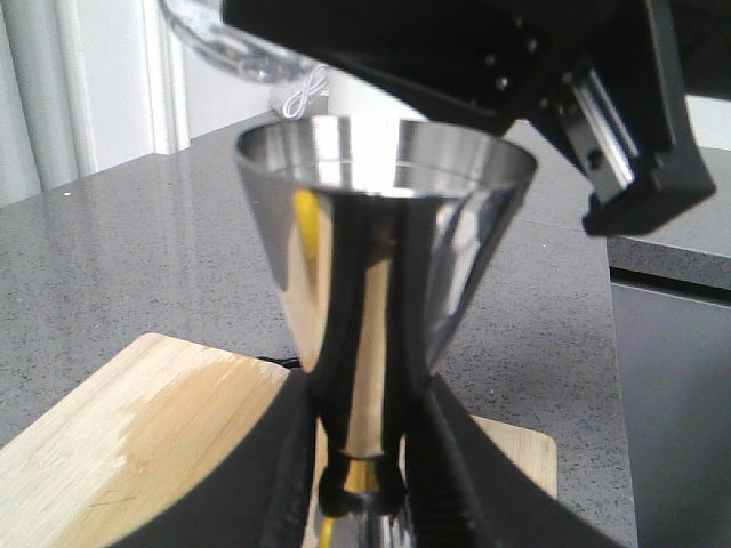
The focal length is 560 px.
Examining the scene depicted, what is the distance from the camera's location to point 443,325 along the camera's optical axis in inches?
3.58

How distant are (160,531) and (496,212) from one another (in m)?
0.058

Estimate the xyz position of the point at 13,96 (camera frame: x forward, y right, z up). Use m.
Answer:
(0.601, -0.374, 0.164)

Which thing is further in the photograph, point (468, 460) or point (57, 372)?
point (57, 372)

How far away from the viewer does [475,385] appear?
1.289 ft

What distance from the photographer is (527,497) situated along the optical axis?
0.073 meters

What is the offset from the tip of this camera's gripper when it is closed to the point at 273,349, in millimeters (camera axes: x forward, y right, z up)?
(297, -68, -40)

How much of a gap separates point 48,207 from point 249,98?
495 millimetres

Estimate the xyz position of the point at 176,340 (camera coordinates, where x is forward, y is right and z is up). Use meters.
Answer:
(0.384, -0.129, -0.061)

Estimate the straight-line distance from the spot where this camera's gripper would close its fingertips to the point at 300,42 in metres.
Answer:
0.079

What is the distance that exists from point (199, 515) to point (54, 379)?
356mm

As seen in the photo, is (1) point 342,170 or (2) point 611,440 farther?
(2) point 611,440

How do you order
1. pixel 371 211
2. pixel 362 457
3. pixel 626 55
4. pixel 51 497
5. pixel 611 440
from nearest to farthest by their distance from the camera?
pixel 371 211 < pixel 362 457 < pixel 626 55 < pixel 51 497 < pixel 611 440

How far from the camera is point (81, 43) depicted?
666mm

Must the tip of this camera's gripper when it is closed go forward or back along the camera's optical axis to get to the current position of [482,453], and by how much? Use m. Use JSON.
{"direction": "back", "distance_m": 0.033}

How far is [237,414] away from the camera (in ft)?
1.068

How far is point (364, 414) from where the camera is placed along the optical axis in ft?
0.319

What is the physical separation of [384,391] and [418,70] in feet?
0.254

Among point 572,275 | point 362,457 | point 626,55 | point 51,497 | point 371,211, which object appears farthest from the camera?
point 572,275

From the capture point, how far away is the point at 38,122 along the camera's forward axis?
646 mm

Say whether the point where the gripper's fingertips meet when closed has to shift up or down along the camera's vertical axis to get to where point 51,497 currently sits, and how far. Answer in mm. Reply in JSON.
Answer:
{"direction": "down", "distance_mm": 83}

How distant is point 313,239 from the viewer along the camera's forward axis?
0.255 feet

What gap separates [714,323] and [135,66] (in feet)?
2.477

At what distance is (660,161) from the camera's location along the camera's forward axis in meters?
0.113

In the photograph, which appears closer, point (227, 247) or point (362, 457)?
point (362, 457)

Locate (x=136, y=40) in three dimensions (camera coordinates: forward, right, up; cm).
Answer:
(74.6, -30.2, 27.7)
